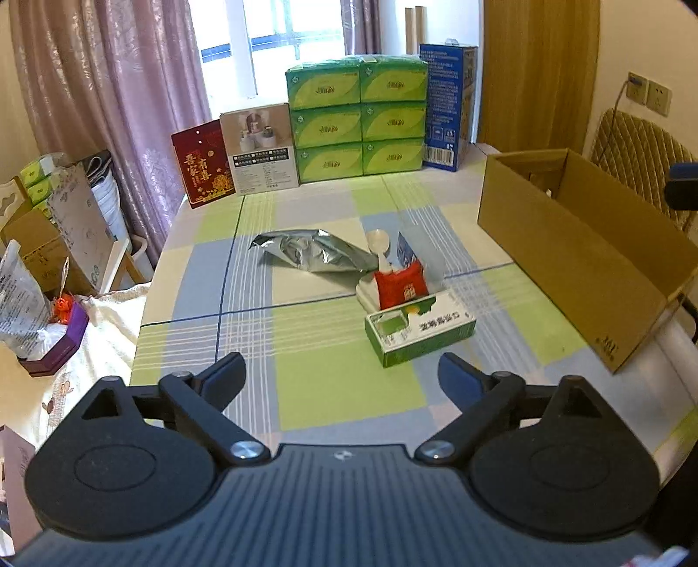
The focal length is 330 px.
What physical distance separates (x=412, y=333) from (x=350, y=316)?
9.2 cm

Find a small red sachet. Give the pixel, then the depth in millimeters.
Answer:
[401, 287], 361 millimeters

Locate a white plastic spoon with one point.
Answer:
[378, 247]

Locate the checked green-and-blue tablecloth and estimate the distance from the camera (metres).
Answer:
[331, 392], 0.323 metres

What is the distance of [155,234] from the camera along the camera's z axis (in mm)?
1540

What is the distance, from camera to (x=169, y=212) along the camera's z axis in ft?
4.998

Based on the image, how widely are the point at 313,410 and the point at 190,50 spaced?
1.501 metres

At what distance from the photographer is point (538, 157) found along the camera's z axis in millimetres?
457

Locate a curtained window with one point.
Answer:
(271, 39)

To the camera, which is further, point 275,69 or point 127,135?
point 275,69

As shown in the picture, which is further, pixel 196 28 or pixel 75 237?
pixel 196 28

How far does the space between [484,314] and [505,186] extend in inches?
7.47

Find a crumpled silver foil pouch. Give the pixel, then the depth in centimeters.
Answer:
[314, 252], 43.0 centimeters

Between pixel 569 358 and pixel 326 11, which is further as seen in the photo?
pixel 326 11

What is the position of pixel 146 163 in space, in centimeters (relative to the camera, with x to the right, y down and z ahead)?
(-95.9, -55.8, 132.0)

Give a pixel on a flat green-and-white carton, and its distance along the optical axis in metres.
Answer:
[419, 327], 0.340 metres

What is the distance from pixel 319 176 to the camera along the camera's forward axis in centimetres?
64.9

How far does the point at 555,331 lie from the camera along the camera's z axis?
34.9 cm

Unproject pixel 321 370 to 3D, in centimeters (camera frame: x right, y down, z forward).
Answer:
(-2.3, 10.0, 34.5)

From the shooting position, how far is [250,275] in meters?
0.463

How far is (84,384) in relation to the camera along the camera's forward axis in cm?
61.8

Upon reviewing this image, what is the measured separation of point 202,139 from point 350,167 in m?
0.303

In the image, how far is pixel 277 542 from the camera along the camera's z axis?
37 mm
